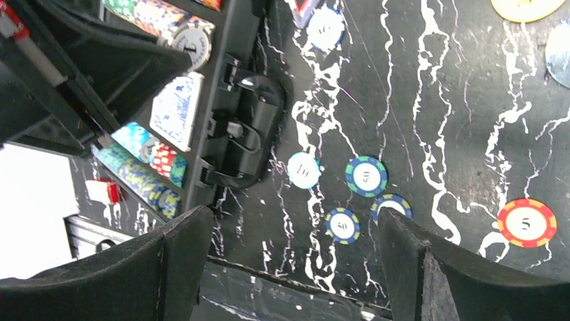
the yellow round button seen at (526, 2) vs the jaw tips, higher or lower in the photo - higher
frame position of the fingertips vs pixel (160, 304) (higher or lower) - higher
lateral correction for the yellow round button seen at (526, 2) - right 16.2 cm
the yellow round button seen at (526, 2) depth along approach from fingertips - 15.9 cm
